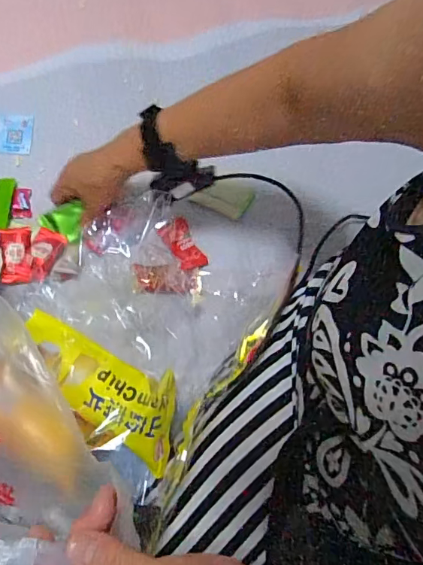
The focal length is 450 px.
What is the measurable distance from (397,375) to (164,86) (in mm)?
562

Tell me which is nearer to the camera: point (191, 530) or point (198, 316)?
point (191, 530)

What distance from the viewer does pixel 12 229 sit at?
552 mm

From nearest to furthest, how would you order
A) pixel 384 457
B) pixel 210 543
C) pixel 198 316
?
pixel 384 457, pixel 210 543, pixel 198 316

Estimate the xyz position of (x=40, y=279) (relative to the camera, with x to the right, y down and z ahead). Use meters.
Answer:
(-0.214, -0.003, 0.544)

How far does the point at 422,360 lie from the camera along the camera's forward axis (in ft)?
0.883

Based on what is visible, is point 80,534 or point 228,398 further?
point 228,398

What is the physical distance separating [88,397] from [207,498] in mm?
153

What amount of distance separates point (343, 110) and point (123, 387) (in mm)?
313

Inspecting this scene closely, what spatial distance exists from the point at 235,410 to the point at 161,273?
0.634 feet

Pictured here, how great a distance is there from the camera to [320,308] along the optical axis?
1.118ft

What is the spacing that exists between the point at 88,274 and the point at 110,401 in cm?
17.7

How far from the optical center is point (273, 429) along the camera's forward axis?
0.440 meters

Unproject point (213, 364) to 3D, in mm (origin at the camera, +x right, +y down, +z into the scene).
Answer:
(-1, 99, 543)

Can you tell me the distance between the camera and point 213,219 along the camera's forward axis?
60.9cm

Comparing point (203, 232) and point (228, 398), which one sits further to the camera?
point (203, 232)

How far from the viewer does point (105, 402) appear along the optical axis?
1.445 ft

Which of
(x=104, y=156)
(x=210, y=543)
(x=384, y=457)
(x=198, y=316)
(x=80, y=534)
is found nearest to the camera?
(x=80, y=534)

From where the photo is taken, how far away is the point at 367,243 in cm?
32.5

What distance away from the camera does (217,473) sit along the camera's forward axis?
444 millimetres

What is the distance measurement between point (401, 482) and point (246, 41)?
2.110ft

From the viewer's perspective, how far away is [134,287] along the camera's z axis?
1.809ft

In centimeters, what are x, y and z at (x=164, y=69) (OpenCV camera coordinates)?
(-7.5, -31.6, 69.0)
